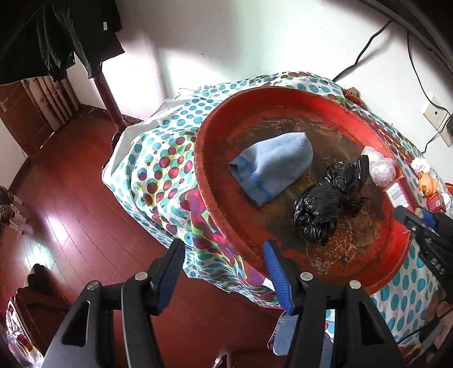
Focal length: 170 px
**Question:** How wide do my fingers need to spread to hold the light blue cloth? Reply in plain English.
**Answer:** My estimate is 2.4 in.

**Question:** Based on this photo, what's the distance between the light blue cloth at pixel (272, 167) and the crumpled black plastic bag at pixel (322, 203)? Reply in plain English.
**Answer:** Looks like 2.5 in.

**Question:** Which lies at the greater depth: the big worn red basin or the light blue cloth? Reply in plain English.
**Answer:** The big worn red basin is the more distant one.

